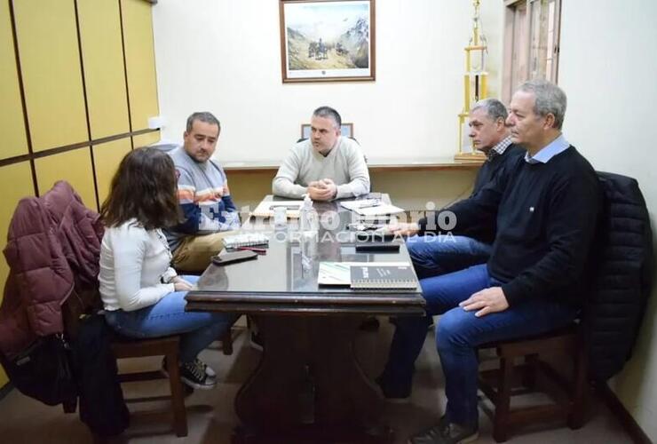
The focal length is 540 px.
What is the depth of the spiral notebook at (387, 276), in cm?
169.2
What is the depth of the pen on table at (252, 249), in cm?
206.8
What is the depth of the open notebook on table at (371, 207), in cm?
274.6
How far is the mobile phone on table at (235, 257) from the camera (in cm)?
196.1
